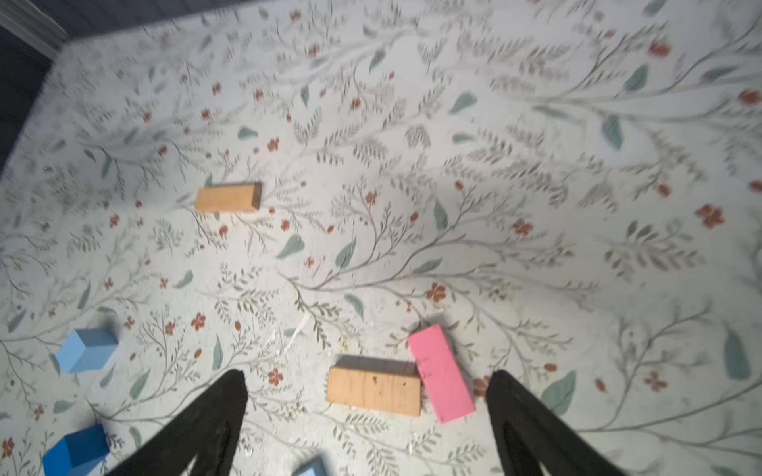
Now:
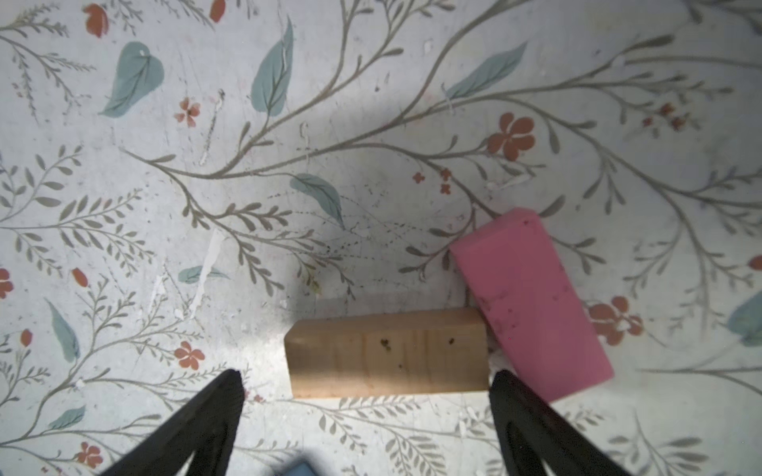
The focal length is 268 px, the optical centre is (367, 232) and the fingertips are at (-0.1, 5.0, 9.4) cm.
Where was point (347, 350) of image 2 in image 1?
[356, 379]
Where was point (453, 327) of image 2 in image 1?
[404, 373]
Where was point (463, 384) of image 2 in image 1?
[408, 409]
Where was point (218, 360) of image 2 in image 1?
[289, 381]
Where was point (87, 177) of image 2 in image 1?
[259, 281]
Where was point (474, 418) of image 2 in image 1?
[417, 441]
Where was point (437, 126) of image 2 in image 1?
[407, 283]
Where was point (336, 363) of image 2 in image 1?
[350, 385]
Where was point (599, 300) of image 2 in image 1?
[477, 376]
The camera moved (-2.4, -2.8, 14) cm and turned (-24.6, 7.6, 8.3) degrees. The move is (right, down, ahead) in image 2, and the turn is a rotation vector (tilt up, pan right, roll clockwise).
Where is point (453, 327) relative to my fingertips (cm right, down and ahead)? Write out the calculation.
Same point in image 1: (404, 373)
Lens distortion: small, but non-square pixels can throw off triangulation
Depth ~ 9.5 cm
Right of the camera ~ 3.1 cm
Down from the camera ~ 3.2 cm
From the fingertips = (right, down, depth) - fingertips = (3.1, 3.2, 9.5) - (-0.1, 5.0, 9.4) = (3.2, -1.8, 0.1) cm
Would closing now pinch that exact spot? maybe
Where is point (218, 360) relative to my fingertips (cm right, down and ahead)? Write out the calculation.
Same point in image 1: (289, 381)
Lens distortion: small
Without the rotation = (289, 381) rotated by (24.6, -7.6, -8.3) degrees = (275, 267)
Parallax in y = 267 - 360 = -93 px
Pixels from centre = 267 - 232 = 35 px
Depth = (focal length * move down - pixels from centre * move ahead) / parallax = (268 * (-2.8) - 35 * 14) / (-93) = (-750.4 - 490) / (-93) = -1240.4 / (-93) = 13.3 cm
Right of the camera ~ -7.4 cm
Down from the camera ~ 6.0 cm
From the fingertips = (right, down, depth) - fingertips = (-7.4, 6.0, 13.3) - (-0.1, 5.0, 9.4) = (-7.3, 1.0, 3.9) cm
Would closing now pinch that exact spot? no
